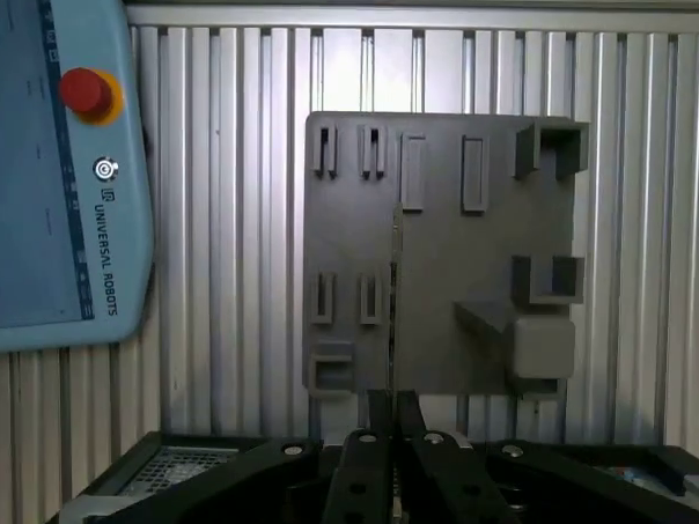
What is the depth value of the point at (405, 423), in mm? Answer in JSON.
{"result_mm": 122}

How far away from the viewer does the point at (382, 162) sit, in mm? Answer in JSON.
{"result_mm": 341}

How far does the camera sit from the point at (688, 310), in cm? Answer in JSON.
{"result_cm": 35.8}

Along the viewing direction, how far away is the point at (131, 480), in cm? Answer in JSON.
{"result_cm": 30.2}

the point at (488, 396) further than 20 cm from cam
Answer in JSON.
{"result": true}

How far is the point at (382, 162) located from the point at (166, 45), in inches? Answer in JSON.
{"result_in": 7.7}

